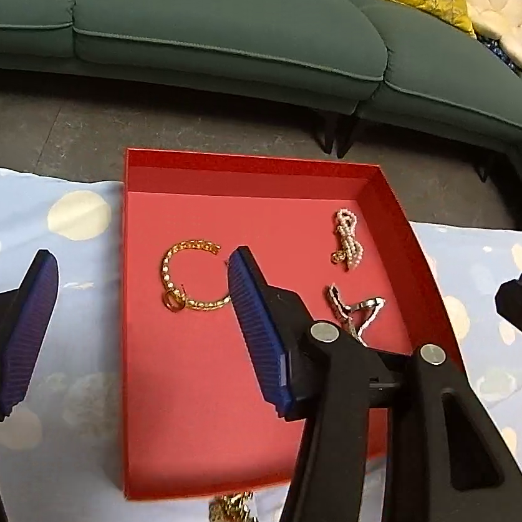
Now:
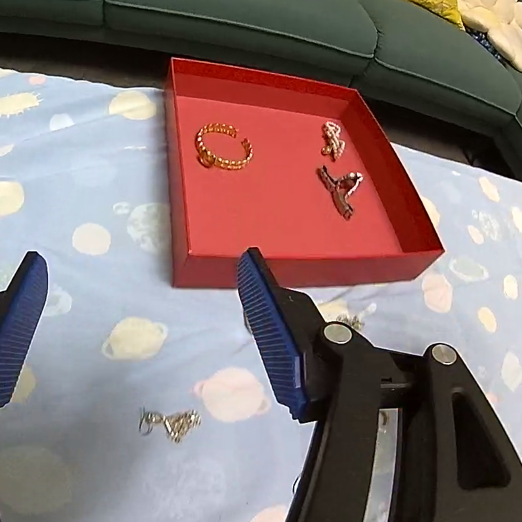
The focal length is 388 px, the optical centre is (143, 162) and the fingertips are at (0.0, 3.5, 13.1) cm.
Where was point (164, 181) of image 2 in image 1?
[115, 336]
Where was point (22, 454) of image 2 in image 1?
out of view
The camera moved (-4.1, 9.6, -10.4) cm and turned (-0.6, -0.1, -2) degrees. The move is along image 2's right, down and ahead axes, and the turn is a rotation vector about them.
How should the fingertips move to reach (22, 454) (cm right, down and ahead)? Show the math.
In image 1: out of view, so can't triangulate
Estimated depth ≈ 17.2 cm
Right of the camera ≈ -7.2 cm
Down from the camera ≈ 17.2 cm
From the fingertips = (right, down, depth) - fingertips = (-7.2, 17.2, 17.2) - (0.0, 3.5, 13.1) = (-7.2, 13.7, 4.1) cm
Between the fingers? no
